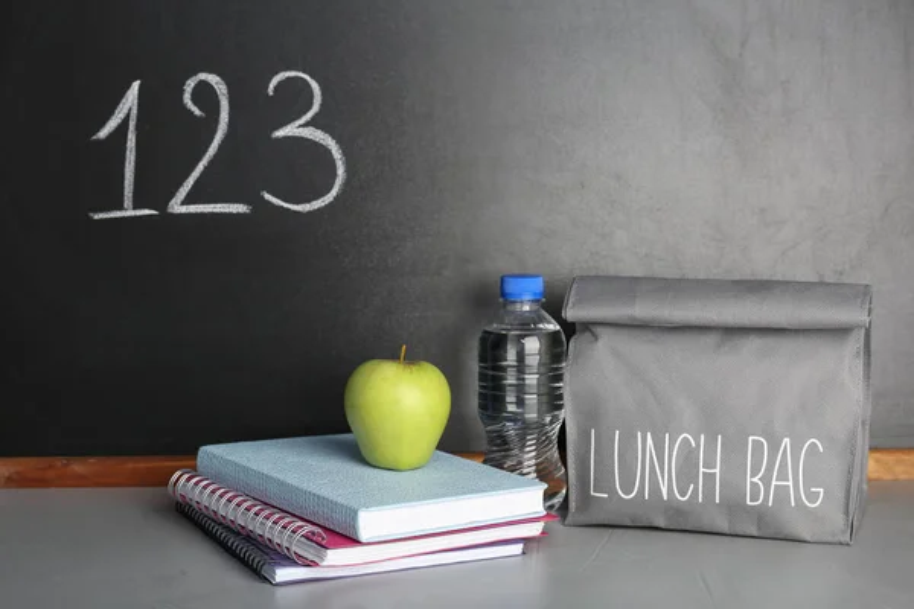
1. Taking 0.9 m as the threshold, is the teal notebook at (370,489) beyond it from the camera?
yes
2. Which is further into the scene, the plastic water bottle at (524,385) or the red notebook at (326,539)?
the plastic water bottle
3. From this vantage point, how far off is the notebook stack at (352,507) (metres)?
about 1.25 m
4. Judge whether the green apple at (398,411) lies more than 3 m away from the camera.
no
